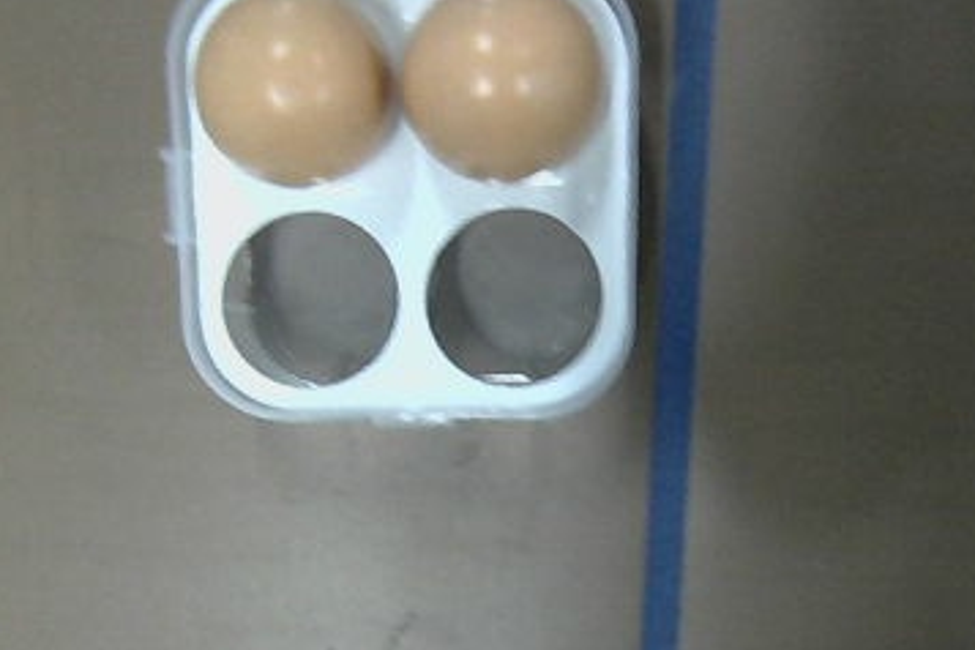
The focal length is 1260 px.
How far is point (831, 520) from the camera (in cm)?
32.1
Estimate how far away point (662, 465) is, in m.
0.320
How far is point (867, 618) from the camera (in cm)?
32.5
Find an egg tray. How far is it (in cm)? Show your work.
Location: (503, 274)
Edge pixels: (170, 182), (634, 182)
Apparent size = 634 - 170 = 464 px
True size ~ 10.3 cm
Depth = focal length * true size / apparent size = 1260 * 10.3 / 464 = 28.0 cm
